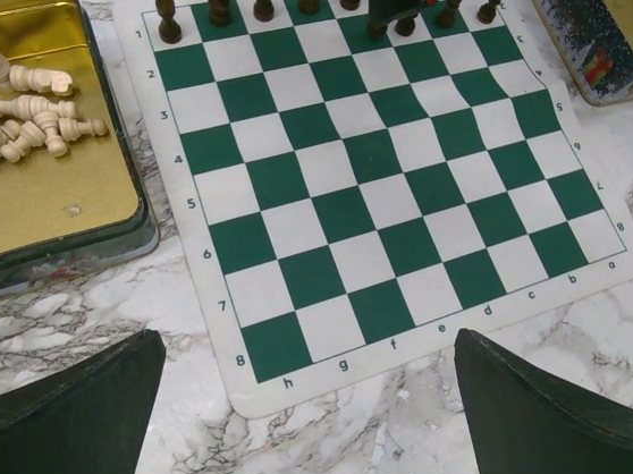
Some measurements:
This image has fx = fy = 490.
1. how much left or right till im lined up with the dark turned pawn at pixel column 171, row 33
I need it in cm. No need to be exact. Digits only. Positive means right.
-11
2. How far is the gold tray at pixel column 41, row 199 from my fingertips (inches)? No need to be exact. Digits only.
10
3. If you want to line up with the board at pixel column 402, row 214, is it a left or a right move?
right
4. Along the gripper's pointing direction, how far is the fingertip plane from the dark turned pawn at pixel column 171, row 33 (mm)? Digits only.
297
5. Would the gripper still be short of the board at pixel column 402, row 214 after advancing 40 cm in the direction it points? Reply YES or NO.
NO
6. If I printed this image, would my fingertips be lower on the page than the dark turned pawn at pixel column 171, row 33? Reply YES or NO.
YES
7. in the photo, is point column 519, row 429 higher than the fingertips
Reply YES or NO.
NO
